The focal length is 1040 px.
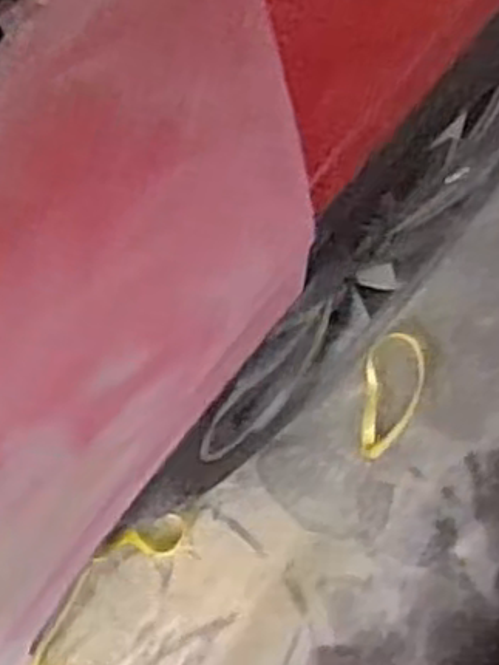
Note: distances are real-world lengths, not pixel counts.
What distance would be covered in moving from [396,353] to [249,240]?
0.906 m

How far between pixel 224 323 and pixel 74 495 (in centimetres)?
10.8

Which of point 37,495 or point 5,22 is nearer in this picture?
point 5,22

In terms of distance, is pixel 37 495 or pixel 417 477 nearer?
pixel 37 495

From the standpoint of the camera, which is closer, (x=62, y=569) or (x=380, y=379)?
(x=62, y=569)

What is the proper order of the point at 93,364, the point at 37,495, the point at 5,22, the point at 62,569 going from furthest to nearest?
1. the point at 62,569
2. the point at 37,495
3. the point at 93,364
4. the point at 5,22

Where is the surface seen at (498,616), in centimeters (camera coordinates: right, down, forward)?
(31.3, 35.7, 127.7)

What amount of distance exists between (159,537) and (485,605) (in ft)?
1.378

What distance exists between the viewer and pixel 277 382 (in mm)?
1031

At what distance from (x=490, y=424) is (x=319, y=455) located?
0.228 meters

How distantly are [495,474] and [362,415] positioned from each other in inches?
7.42

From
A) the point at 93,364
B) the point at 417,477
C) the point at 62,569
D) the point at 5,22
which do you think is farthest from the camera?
the point at 417,477

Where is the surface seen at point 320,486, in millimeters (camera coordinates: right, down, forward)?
(91, 196, 1308)

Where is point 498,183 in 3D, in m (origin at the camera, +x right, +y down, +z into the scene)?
(0.308, -0.183, 1.295)

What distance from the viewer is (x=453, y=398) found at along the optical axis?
52.54 inches

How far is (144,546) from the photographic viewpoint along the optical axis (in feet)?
4.263

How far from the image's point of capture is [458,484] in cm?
130.1

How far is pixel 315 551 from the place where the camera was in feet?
4.209

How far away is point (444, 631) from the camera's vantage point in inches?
50.32

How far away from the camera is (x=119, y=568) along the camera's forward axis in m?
1.296

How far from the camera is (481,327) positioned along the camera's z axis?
1338mm

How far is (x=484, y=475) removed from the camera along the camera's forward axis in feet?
4.358

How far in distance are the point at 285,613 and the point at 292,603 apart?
0.048ft
